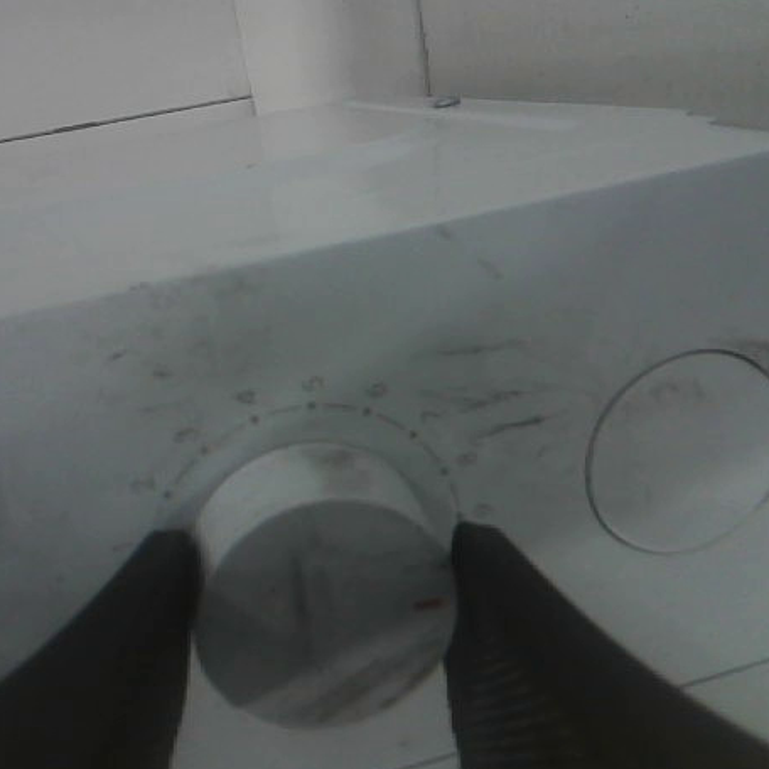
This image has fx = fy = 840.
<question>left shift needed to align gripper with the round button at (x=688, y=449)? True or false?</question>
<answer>False.</answer>
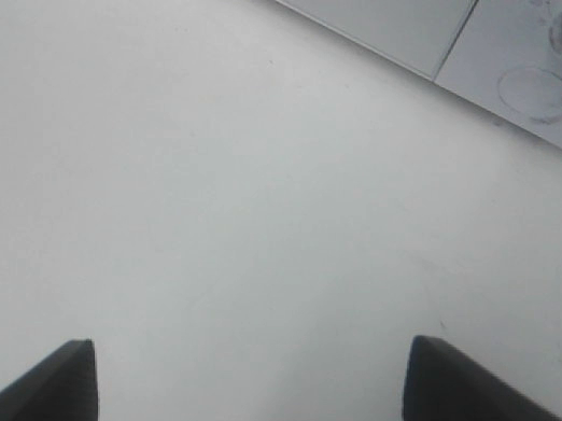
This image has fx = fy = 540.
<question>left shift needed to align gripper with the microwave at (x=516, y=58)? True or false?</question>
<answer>False.</answer>
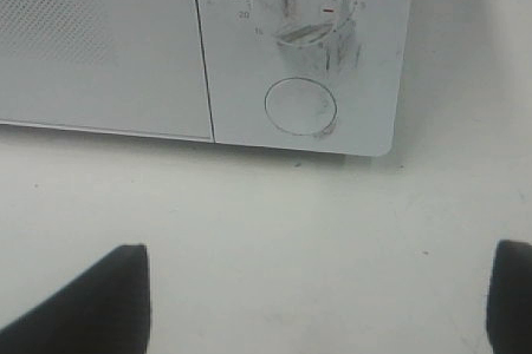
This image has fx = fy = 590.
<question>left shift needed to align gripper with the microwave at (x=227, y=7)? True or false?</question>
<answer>True.</answer>
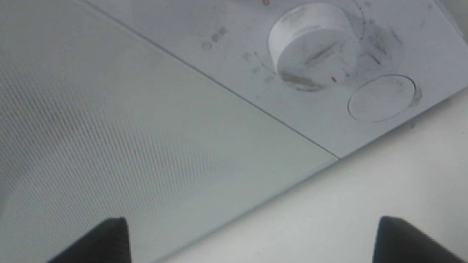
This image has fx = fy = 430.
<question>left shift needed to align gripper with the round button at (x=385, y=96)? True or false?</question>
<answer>False.</answer>
